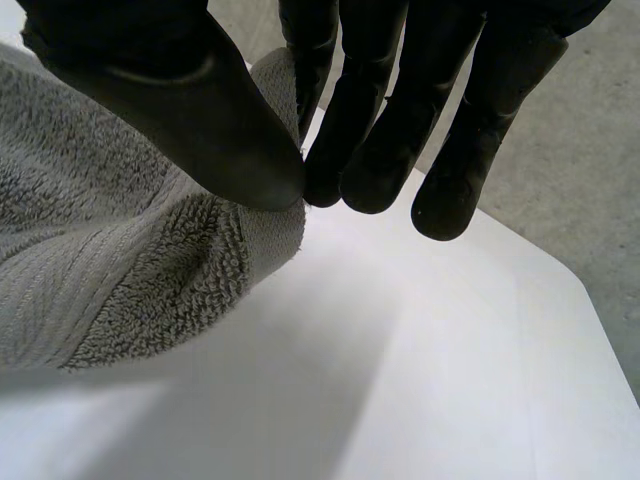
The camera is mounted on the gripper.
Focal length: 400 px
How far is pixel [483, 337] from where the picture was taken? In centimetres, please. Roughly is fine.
32 centimetres
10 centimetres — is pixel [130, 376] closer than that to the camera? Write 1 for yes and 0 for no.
0
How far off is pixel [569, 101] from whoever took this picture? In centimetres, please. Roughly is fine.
54 centimetres
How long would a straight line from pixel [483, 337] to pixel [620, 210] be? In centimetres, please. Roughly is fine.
40 centimetres
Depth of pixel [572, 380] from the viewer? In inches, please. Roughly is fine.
13 inches
